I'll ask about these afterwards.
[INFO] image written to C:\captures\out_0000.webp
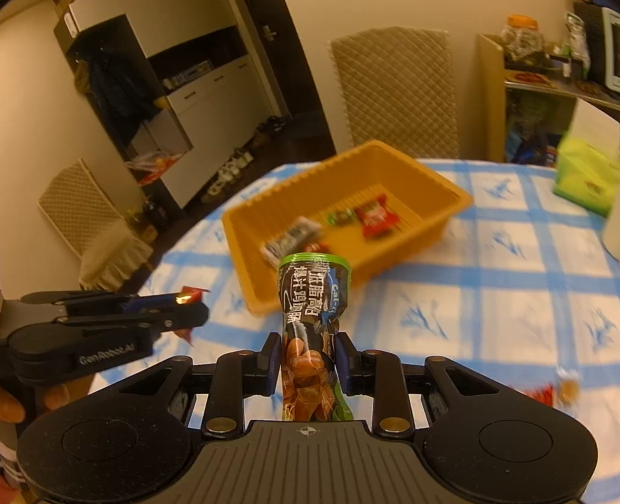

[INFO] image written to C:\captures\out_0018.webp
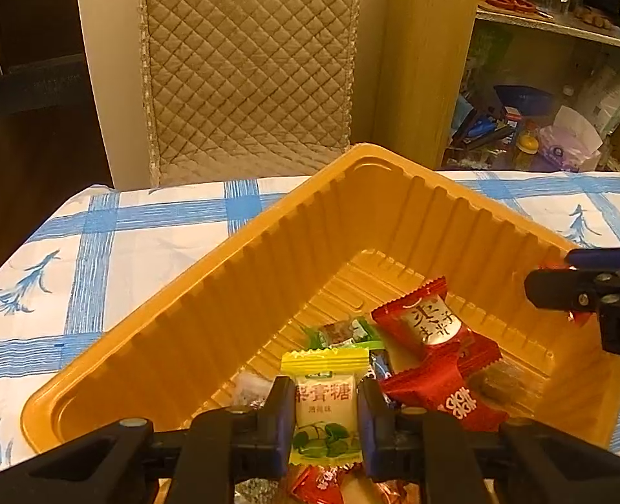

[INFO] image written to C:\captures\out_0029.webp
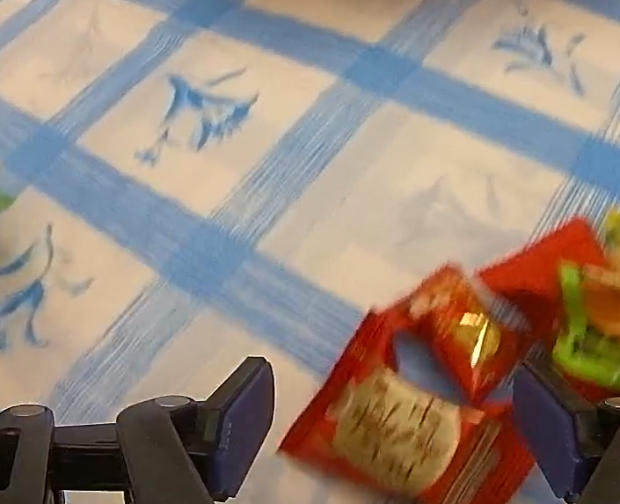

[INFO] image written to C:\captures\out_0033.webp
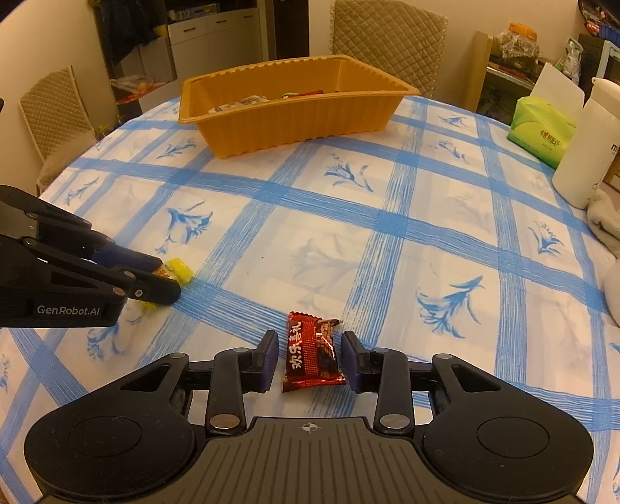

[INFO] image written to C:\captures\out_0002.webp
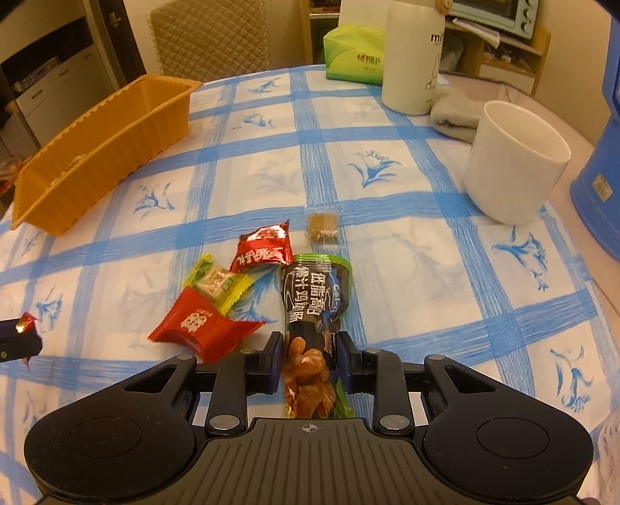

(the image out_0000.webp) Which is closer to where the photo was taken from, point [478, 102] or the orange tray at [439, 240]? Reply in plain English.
Between point [478, 102] and the orange tray at [439, 240], the lens is nearest to the orange tray at [439, 240].
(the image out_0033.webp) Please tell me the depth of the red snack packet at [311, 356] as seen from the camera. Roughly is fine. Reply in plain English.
Measured from the camera, the red snack packet at [311, 356] is 140 millimeters away.
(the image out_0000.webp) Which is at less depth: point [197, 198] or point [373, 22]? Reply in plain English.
The nearer to the camera, of point [197, 198] and point [373, 22], is point [373, 22].
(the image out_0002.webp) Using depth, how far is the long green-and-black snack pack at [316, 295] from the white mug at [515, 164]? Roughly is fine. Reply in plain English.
The 3D distance between the long green-and-black snack pack at [316, 295] and the white mug at [515, 164] comes to 169 millimeters.
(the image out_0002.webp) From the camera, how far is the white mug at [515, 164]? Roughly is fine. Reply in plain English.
From the lens, the white mug at [515, 164] is about 159 millimeters away.
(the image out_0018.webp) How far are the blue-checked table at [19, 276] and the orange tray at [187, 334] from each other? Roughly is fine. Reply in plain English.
The distance from the blue-checked table at [19, 276] to the orange tray at [187, 334] is 171 millimeters.
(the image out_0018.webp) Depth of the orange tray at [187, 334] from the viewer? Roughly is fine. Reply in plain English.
The orange tray at [187, 334] sits 232 millimeters from the camera.
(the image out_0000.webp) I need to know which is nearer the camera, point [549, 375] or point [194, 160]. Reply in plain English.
In the depth comparison of point [549, 375] and point [194, 160], the closer one is point [549, 375].
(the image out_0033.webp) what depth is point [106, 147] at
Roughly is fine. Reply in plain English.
The z-distance from the camera to point [106, 147] is 365 millimeters.
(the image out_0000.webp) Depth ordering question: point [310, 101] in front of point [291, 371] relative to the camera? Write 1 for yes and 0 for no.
0
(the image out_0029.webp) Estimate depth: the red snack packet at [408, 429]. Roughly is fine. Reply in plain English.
Along the camera's viewing axis, the red snack packet at [408, 429] is 171 millimeters out.
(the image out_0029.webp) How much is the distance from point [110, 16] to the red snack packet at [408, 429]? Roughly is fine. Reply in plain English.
Taking depth into account, point [110, 16] and the red snack packet at [408, 429] are 288 millimeters apart.
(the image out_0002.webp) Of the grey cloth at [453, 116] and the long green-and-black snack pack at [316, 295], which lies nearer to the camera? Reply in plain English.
Of the two, the grey cloth at [453, 116] and the long green-and-black snack pack at [316, 295], the one nearest the camera is the long green-and-black snack pack.
